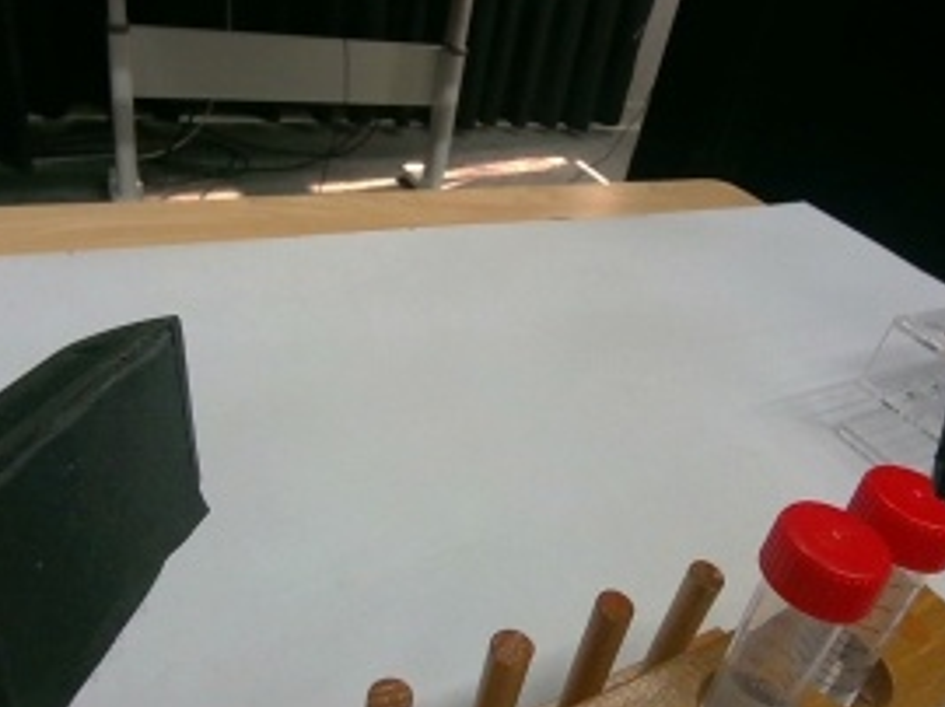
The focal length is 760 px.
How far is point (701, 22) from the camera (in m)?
1.498
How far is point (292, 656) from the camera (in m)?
0.235
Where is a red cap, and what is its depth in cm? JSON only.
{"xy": [824, 554], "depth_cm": 13.4}
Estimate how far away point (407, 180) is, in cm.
207.4
